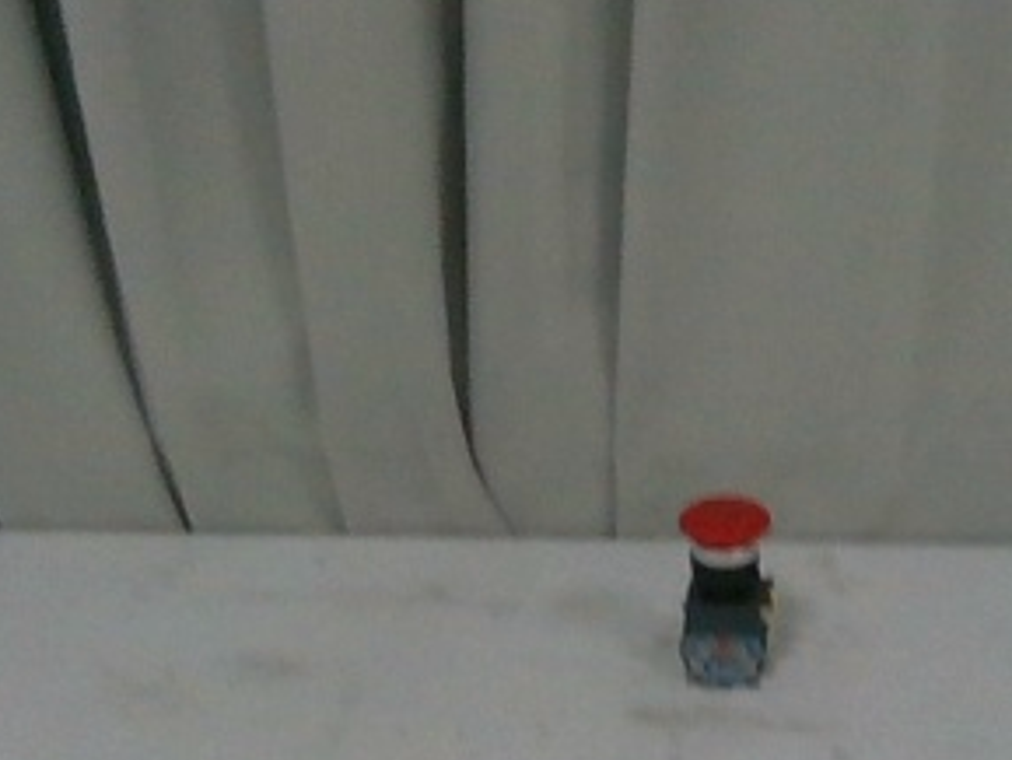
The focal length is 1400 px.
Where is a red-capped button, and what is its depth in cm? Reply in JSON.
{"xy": [719, 520], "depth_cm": 57.3}
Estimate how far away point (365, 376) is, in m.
0.659
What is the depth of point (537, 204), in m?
0.601
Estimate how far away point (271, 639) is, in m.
0.646
